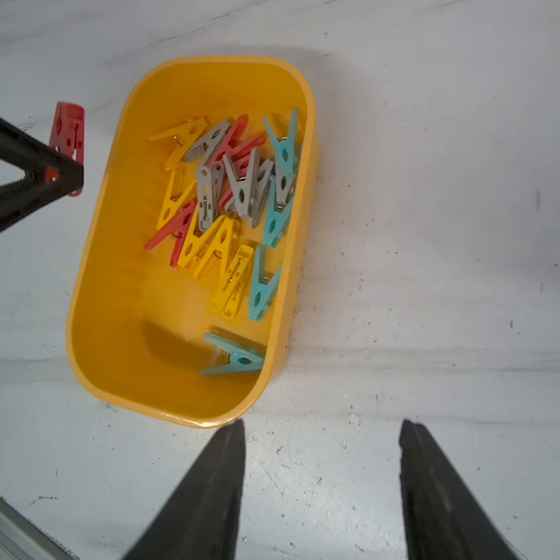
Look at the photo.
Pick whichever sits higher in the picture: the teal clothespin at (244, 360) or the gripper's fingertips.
the teal clothespin at (244, 360)
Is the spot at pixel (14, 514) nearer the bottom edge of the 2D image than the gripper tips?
yes
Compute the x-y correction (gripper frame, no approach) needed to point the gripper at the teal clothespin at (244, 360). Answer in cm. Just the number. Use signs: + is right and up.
(-6.4, -12.6)
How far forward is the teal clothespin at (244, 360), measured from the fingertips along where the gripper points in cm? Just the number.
15.6
